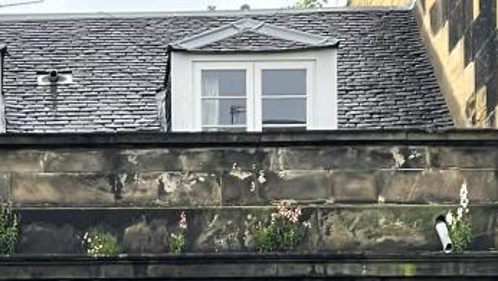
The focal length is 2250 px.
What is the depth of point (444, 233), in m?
18.484
